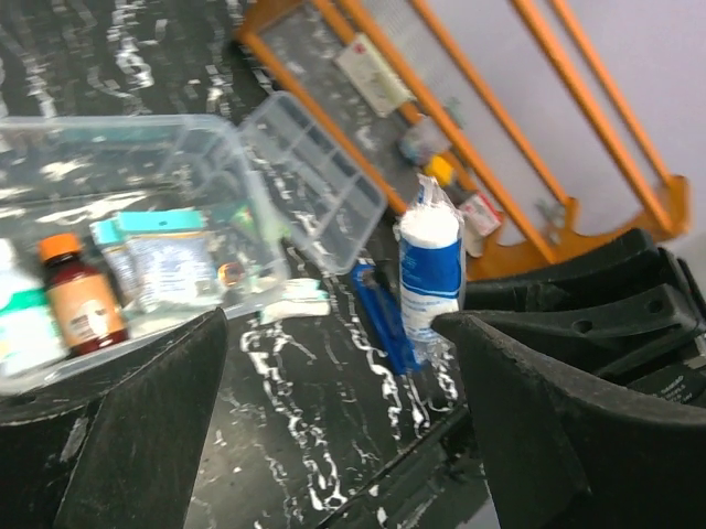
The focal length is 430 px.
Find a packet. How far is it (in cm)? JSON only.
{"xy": [166, 241], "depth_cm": 38.5}
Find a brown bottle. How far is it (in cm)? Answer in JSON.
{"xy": [86, 309], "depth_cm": 33.1}
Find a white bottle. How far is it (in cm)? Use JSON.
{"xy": [30, 336], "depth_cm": 30.5}
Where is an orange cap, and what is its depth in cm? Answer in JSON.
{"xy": [64, 243], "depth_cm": 34.1}
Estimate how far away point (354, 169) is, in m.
0.581
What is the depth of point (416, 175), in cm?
69.3
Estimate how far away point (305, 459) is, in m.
0.458
